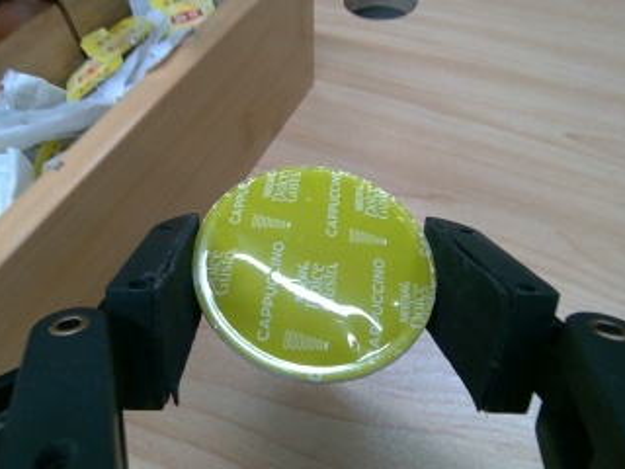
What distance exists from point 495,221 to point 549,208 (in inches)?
1.02

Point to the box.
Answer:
(106,184)

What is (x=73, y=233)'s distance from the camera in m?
0.12

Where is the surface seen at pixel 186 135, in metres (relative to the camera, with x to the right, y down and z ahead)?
(-0.045, -0.036, 0.149)

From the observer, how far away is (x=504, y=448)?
143mm

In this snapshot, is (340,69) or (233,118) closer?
(233,118)

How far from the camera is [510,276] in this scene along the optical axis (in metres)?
0.07

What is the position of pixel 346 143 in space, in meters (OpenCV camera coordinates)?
(0.017, -0.046, 0.219)

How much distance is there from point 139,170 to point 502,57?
22.2 cm

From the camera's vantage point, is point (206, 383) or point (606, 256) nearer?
point (206, 383)

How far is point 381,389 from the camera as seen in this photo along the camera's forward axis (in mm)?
153

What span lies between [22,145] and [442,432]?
0.17m

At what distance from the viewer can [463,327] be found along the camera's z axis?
8.0 centimetres

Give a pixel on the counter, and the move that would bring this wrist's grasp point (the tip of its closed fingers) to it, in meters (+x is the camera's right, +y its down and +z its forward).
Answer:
[547, 126], offset (0.119, -0.061, 0.111)

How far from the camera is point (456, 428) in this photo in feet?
0.48

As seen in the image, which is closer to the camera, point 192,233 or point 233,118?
point 192,233

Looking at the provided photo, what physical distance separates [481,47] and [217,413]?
9.77 inches

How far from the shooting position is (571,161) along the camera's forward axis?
211 millimetres

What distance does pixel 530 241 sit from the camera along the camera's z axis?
186mm
